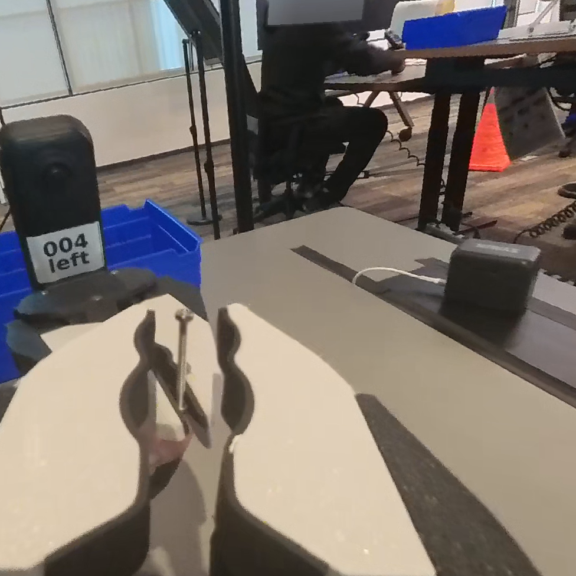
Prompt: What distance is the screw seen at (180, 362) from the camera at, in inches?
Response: Estimated at 5.7 inches.

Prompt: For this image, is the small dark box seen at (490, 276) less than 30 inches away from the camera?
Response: Yes.

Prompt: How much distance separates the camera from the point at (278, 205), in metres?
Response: The depth is 2.881 metres.

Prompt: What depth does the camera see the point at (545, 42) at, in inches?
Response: 69.2 inches or so.

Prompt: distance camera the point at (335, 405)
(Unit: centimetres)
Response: The depth is 9.3 centimetres.

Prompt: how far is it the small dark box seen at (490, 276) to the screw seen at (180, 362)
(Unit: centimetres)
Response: Around 46.2 centimetres, point to point.

